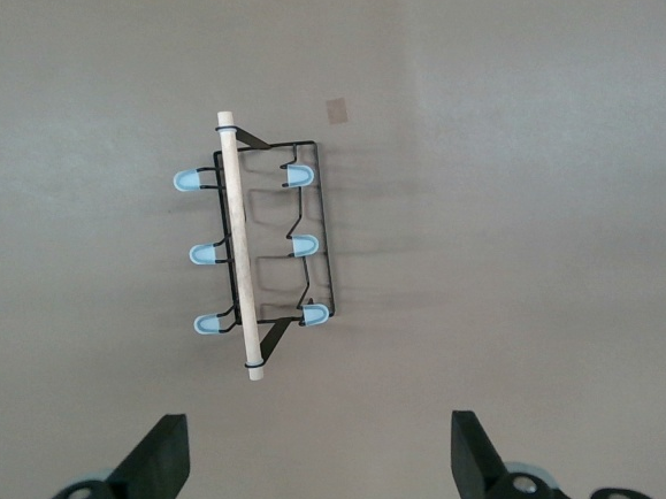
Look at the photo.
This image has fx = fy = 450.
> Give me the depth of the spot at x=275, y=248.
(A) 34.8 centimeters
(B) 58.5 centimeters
(B)
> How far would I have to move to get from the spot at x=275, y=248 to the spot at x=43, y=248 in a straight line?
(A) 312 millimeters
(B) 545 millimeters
(A)
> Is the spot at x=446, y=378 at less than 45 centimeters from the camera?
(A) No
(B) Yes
(A)
